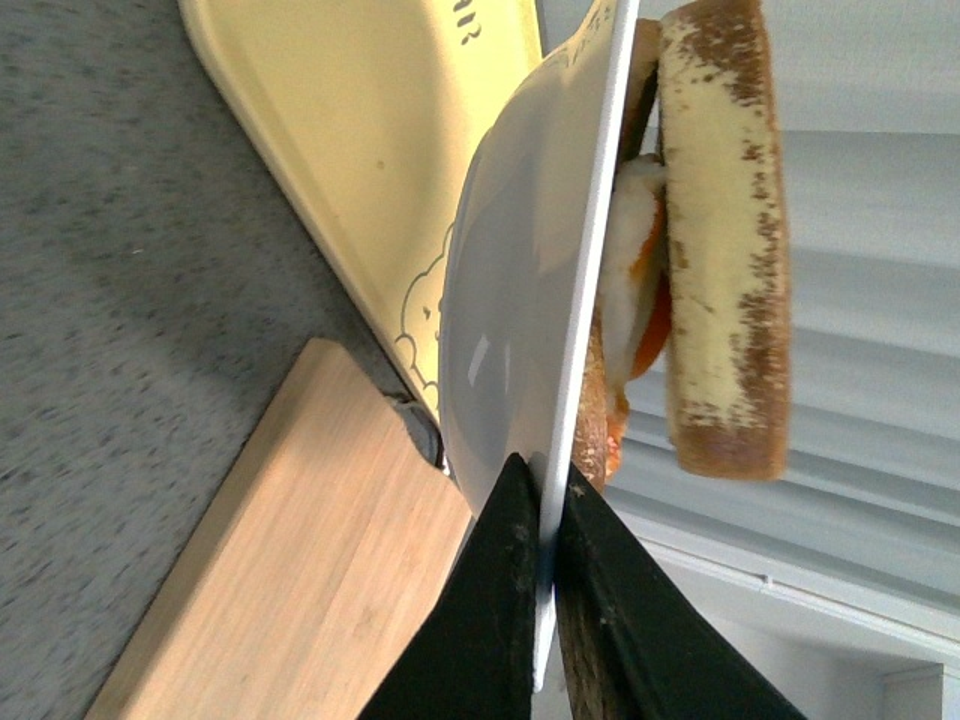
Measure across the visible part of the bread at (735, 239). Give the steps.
Actual span ≈ 2.1 cm
Edges: (669, 241), (786, 238)
Apparent span = √((786 - 669)² + (241 - 238)²) = 117 px
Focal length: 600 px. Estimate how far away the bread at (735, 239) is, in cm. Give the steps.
Depth = focal length · actual span / apparent span = 600 · 2.1 / 117 = 10.8 cm
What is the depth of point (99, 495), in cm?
17.7
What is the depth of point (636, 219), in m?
0.121
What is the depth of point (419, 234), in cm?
30.9
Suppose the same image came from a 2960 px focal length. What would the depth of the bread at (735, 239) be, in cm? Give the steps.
Depth = focal length · actual span / apparent span = 2960 · 2.1 / 117 = 53.1 cm
